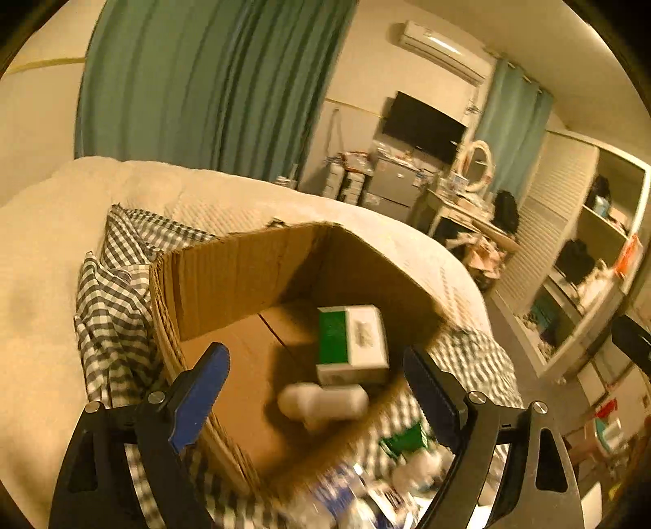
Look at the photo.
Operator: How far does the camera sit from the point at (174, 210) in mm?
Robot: 456 mm.
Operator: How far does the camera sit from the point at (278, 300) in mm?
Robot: 397 mm.
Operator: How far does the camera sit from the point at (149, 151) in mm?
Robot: 1116 mm.
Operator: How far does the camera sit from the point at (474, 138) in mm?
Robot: 1754 mm.
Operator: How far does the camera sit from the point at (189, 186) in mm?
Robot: 537 mm.
